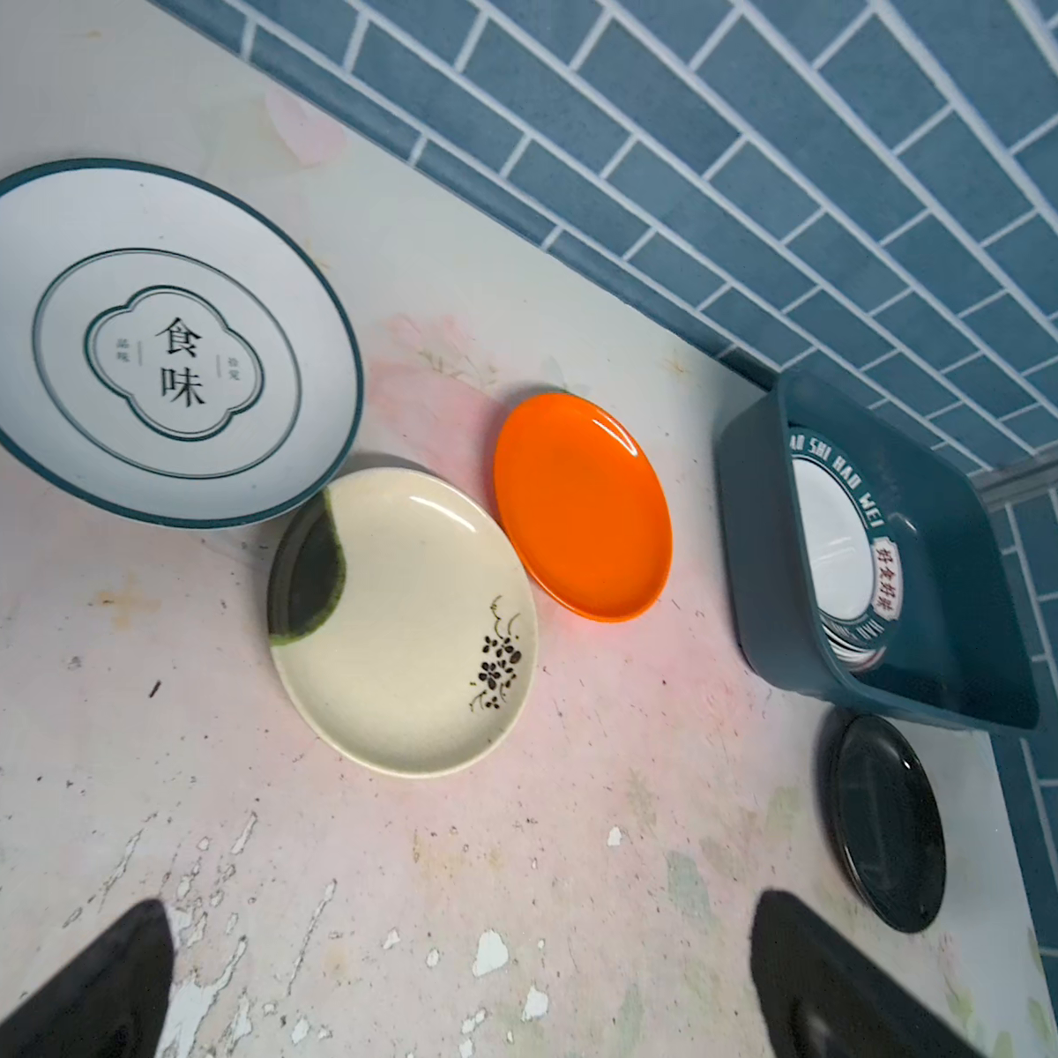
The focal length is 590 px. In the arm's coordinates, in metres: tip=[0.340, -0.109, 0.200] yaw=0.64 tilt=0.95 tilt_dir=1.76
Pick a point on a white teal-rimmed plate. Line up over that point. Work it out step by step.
White teal-rimmed plate: at (144, 336)
Where the gripper would land: (217, 860)
Gap right in the image ≈ -0.063 m
Gap up in the image ≈ 0.222 m
Image right, in the arm's axes = (cos(yaw), sin(yaw)) = (cos(0.64), sin(0.64)) = (0.802, 0.597)
Image up, in the arm's axes = (-sin(yaw), cos(yaw)) = (-0.597, 0.802)
Move = gap right × image right + gap up × image up = -0.063 × (0.802, 0.597) + 0.222 × (-0.597, 0.802) = (-0.183, 0.140) m
Goal = tip + move = (0.340, -0.109) + (-0.183, 0.140) = (0.157, 0.031) m
Distance to move = √((-0.183)² + 0.140²) = 0.230 m
Lined up already (within 0.02 m)? 0.230 ≥ 0.02, so no
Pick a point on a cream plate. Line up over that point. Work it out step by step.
Cream plate: at (403, 604)
Where the gripper would land: (217, 860)
Gap right in the image ≈ 0.080 m
Gap up in the image ≈ 0.115 m
Image right, in the arm's axes = (cos(yaw), sin(yaw)) = (cos(0.64), sin(0.64)) = (0.802, 0.597)
Image up, in the arm's axes = (-sin(yaw), cos(yaw)) = (-0.597, 0.802)
Move = gap right × image right + gap up × image up = 0.080 × (0.802, 0.597) + 0.115 × (-0.597, 0.802) = (-0.004, 0.140) m
Goal = tip + move = (0.340, -0.109) + (-0.004, 0.140) = (0.336, 0.031) m
Distance to move = √((-0.004)² + 0.140²) = 0.140 m
Lined up already (within 0.02 m)? 0.140 ≥ 0.02, so no
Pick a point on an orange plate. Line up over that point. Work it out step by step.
Orange plate: at (584, 516)
Where the gripper would land: (217, 860)
Gap right in the image ≈ 0.212 m
Gap up in the image ≈ 0.193 m
Image right, in the arm's axes = (cos(yaw), sin(yaw)) = (cos(0.64), sin(0.64)) = (0.802, 0.597)
Image up, in the arm's axes = (-sin(yaw), cos(yaw)) = (-0.597, 0.802)
Move = gap right × image right + gap up × image up = 0.212 × (0.802, 0.597) + 0.193 × (-0.597, 0.802) = (0.055, 0.281) m
Goal = tip + move = (0.340, -0.109) + (0.055, 0.281) = (0.395, 0.172) m
Distance to move = √(0.055² + 0.281²) = 0.286 m
Lined up already (within 0.02 m)? 0.286 ≥ 0.02, so no
